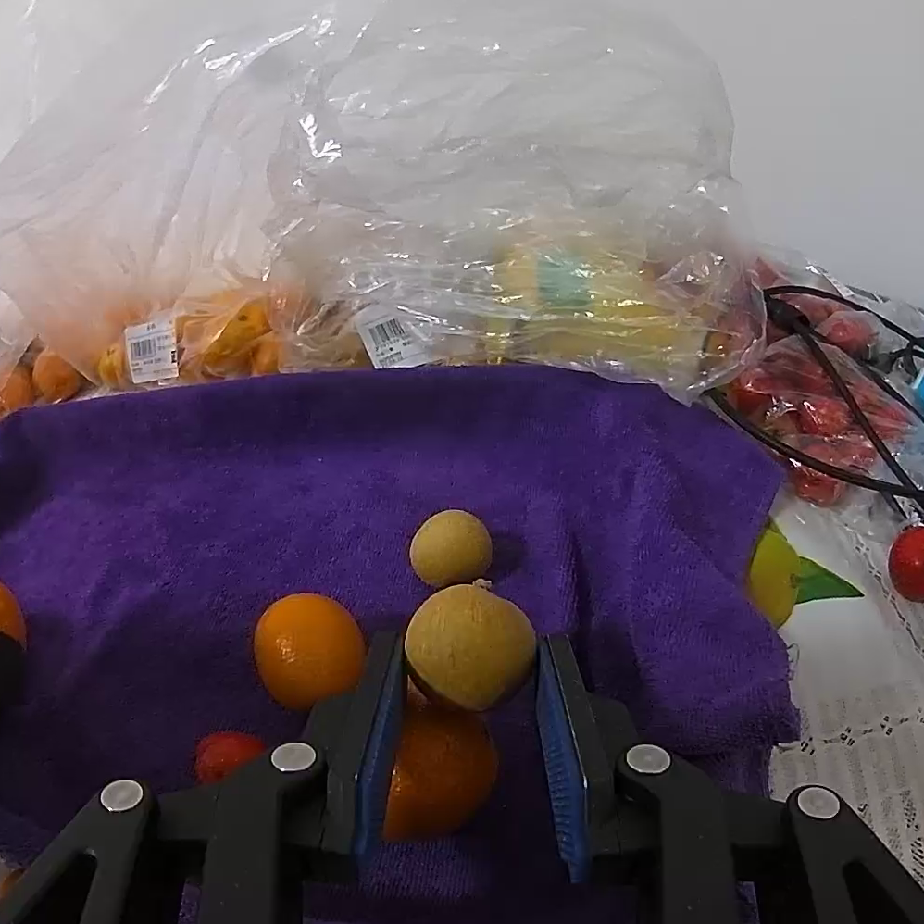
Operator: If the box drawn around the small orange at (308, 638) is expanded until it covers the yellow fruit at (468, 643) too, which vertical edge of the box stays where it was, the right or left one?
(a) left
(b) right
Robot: (a)
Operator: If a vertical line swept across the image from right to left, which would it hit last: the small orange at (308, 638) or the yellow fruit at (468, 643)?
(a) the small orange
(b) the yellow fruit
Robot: (a)
